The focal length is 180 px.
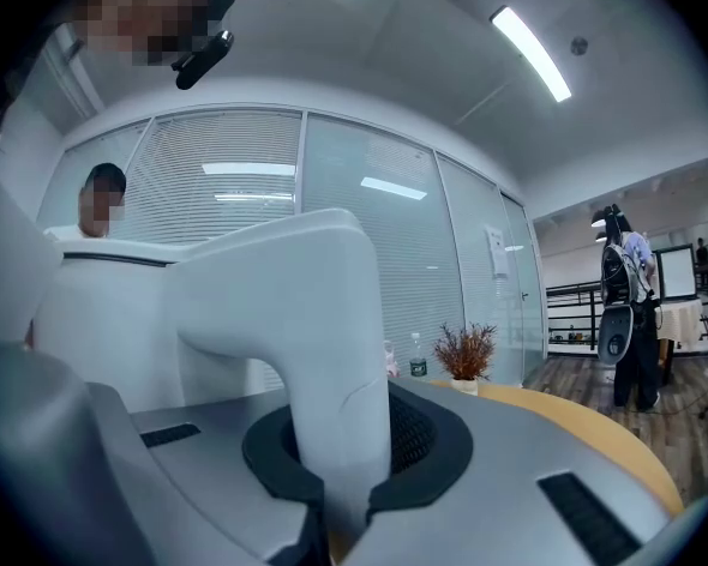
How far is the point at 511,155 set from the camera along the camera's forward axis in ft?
6.78

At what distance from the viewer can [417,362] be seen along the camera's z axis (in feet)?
2.04

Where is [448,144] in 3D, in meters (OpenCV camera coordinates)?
(0.906, -1.364, 1.381)

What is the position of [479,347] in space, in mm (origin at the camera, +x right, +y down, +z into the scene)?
(357, 186, 437)

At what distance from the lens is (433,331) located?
1.02 m

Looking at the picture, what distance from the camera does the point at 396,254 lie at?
98.8 cm

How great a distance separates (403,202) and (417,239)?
255 millimetres

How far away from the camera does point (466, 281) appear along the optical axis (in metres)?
1.17

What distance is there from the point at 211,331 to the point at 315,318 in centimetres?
4.7

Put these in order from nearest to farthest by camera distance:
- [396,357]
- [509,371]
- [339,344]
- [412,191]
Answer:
[339,344] → [396,357] → [412,191] → [509,371]

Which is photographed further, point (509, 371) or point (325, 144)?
point (509, 371)

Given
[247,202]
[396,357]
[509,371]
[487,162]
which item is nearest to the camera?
[247,202]

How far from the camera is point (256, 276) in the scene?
0.06 metres

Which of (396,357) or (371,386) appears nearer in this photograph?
(371,386)

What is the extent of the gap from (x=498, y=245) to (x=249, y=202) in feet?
6.52

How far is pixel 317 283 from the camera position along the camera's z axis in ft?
0.20

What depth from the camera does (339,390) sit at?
0.06 metres

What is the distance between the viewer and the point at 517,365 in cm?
137.5

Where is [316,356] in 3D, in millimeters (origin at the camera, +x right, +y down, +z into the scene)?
(-14, 26, 62)

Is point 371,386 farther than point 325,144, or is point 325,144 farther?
point 325,144

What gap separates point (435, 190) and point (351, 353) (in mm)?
1466

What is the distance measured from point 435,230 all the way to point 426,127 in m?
1.13

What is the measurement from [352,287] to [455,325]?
1256 millimetres
